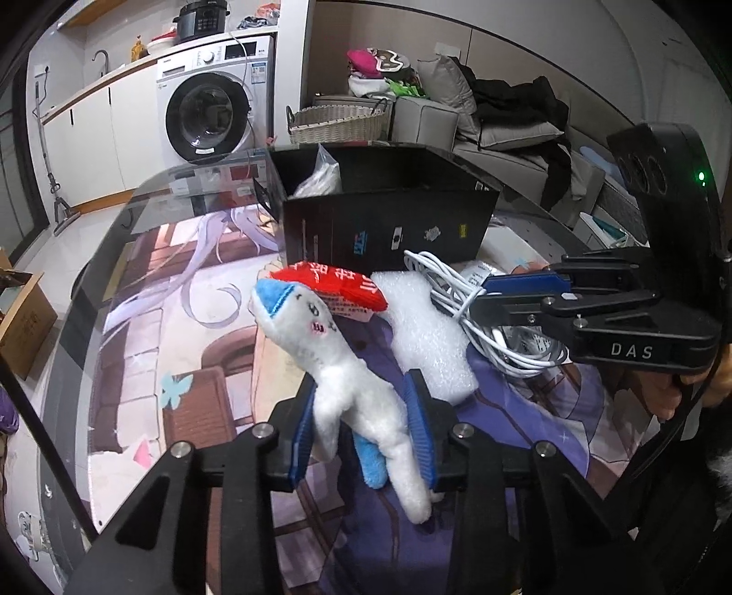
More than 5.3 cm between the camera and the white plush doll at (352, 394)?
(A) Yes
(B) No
(A) Yes
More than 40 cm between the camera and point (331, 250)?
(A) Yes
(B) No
(B) No
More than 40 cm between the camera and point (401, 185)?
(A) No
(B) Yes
(A) No
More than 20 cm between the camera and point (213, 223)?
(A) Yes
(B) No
(A) Yes
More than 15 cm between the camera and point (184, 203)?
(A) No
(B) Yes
(B) Yes
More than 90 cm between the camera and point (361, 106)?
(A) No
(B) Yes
(B) Yes
